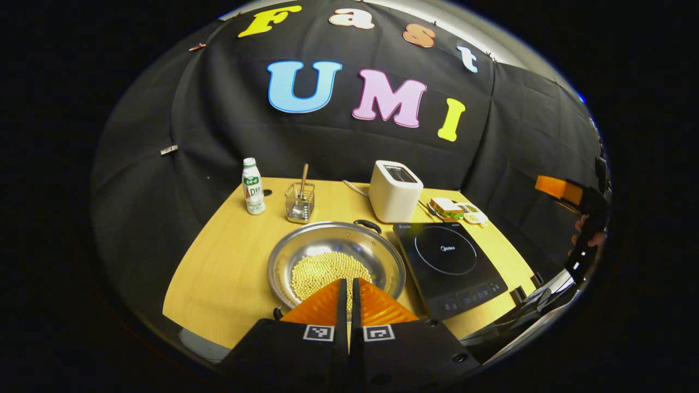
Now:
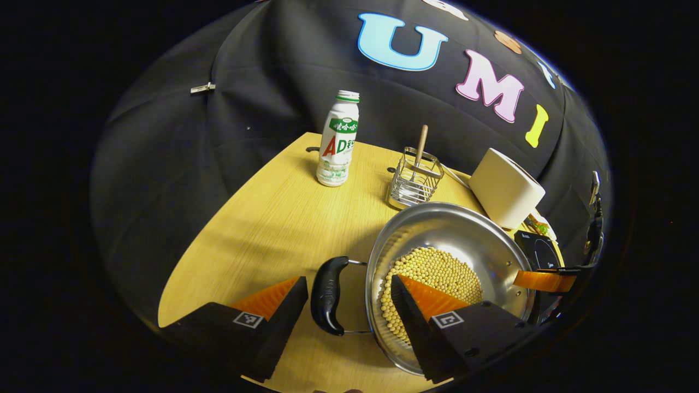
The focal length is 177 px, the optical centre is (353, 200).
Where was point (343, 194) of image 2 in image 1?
[262, 219]
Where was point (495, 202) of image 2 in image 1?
[378, 204]
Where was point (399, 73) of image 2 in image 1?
[303, 116]
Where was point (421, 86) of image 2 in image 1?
[324, 121]
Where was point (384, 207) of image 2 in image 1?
[285, 222]
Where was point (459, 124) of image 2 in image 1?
[362, 144]
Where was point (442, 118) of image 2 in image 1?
[345, 143]
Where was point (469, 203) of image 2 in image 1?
[362, 208]
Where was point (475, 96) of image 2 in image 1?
[371, 115]
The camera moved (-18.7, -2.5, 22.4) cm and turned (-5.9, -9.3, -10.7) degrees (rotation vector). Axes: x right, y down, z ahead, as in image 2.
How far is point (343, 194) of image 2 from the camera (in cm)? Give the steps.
Match in image 1: (262, 219)
Lens distortion: too large to triangulate
Depth ~ 32.6 cm
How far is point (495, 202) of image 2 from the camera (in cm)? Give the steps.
Match in image 1: (378, 204)
Lens distortion: too large to triangulate
Depth ~ 35.2 cm
